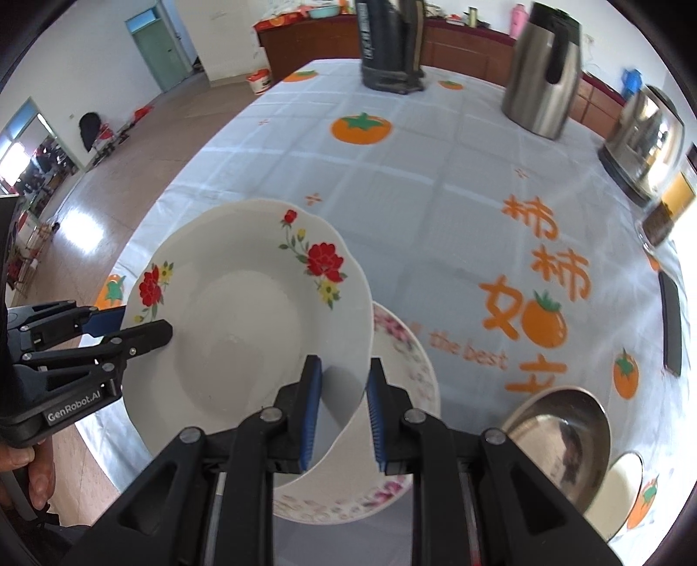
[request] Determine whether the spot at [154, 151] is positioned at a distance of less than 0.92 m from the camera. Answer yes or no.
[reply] No.
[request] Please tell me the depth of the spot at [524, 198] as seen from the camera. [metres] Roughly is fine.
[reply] Maybe 0.25 m.
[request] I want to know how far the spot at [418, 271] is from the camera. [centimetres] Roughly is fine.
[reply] Maybe 23 cm.
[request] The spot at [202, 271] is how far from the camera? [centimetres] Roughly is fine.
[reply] Approximately 16 cm.
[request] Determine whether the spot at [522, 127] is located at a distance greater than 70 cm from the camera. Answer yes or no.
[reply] No.
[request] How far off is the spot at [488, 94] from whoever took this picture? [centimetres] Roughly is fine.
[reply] Roughly 36 cm from the viewpoint.
